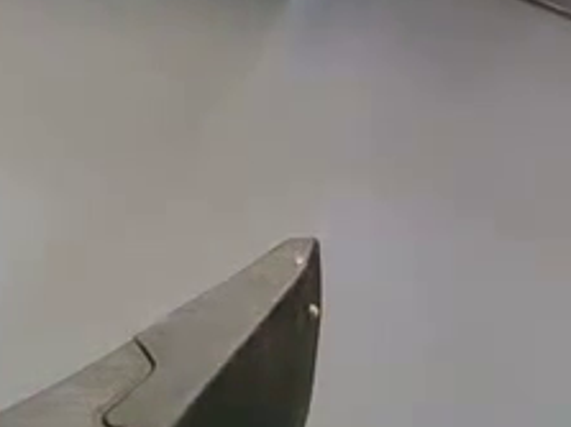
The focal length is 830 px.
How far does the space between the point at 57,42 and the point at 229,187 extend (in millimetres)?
90

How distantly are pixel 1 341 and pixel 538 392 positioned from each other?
6.26 inches

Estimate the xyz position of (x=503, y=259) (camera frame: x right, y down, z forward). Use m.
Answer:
(0.075, 0.016, 0.280)

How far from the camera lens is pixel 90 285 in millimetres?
265

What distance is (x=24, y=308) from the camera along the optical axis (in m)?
0.260

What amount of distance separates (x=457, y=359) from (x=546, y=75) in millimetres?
137

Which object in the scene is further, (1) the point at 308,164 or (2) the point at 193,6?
(2) the point at 193,6

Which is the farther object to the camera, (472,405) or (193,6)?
(193,6)

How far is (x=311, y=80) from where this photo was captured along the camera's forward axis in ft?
1.046

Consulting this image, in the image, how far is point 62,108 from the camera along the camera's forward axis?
30.1 cm

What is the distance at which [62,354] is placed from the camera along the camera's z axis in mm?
253

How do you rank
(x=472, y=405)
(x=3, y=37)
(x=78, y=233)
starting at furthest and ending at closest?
1. (x=3, y=37)
2. (x=78, y=233)
3. (x=472, y=405)

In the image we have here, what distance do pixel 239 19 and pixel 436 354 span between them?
156 mm

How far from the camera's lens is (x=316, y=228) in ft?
0.926

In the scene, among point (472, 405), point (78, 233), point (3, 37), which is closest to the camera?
point (472, 405)

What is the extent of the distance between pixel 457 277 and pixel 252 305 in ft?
0.651

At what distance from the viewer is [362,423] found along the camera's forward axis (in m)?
0.246

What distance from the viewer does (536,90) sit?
0.326 m

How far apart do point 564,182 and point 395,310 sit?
0.288 ft

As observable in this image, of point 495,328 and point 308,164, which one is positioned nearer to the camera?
point 495,328

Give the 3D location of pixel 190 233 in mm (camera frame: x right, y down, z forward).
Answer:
(-29, 6, 278)

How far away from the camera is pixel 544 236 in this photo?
0.942 ft

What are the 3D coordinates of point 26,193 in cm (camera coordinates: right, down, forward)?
(-8.1, -0.7, 28.2)
